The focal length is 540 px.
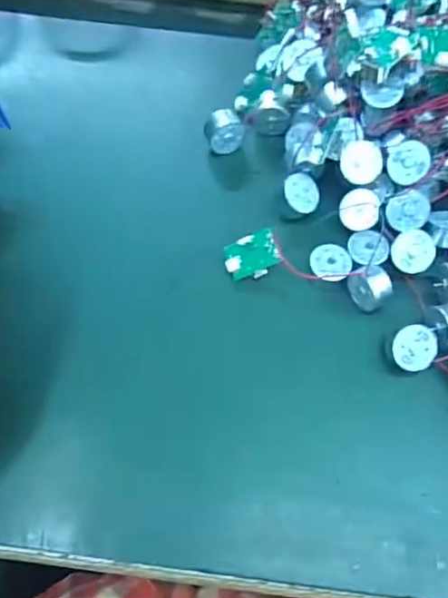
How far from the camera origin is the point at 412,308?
1.009 feet

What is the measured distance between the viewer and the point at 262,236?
0.313m

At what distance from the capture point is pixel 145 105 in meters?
0.379

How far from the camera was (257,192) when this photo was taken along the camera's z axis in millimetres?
354

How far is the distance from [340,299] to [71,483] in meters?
0.183

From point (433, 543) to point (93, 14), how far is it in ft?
1.376

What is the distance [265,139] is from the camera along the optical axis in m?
0.364

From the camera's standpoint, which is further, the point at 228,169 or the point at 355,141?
the point at 228,169

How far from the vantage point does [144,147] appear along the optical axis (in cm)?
36.1

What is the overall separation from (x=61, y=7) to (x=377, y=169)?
26.6cm

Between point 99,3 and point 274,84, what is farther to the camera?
point 99,3

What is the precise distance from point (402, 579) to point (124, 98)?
0.335 m

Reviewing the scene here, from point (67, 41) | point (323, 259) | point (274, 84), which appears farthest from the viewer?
point (67, 41)

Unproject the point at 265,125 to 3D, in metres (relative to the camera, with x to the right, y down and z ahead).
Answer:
(0.027, -0.108, 0.362)

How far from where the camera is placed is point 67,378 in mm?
302

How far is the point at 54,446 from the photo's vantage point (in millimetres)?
288

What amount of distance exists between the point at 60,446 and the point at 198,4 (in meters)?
0.329

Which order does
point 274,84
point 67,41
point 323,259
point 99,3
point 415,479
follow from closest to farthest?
point 415,479 → point 323,259 → point 274,84 → point 99,3 → point 67,41

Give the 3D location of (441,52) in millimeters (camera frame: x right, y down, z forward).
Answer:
(115, -127, 302)

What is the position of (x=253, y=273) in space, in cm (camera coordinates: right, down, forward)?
(1.7, -1.3, 31.8)

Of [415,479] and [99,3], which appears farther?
[99,3]

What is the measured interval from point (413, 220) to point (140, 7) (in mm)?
261

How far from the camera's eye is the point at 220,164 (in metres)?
0.363
